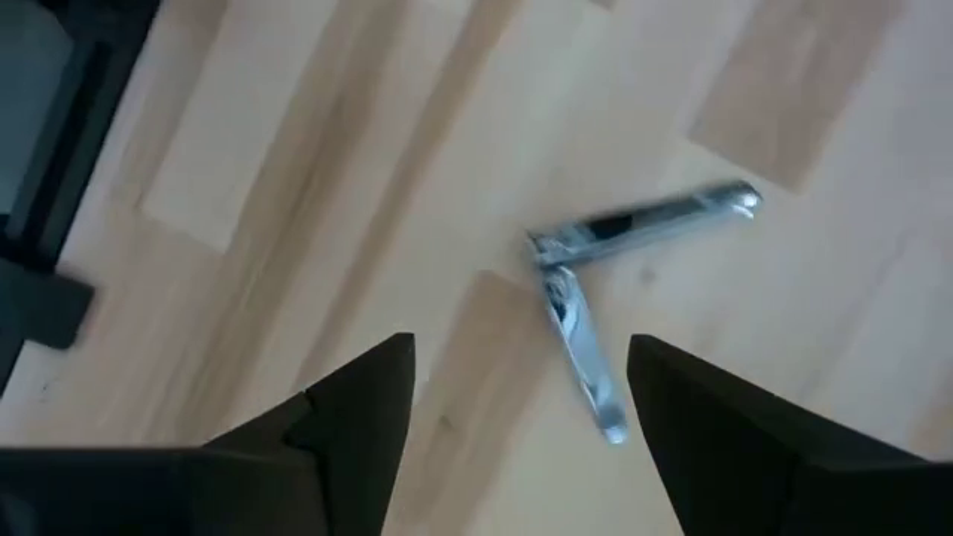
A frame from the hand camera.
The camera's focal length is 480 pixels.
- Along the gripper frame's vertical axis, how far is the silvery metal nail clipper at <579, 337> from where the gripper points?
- 3.1 centimeters down.
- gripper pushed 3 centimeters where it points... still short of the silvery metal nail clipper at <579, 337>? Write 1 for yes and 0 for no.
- 1
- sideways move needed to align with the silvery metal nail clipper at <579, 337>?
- 2.8 centimeters right.
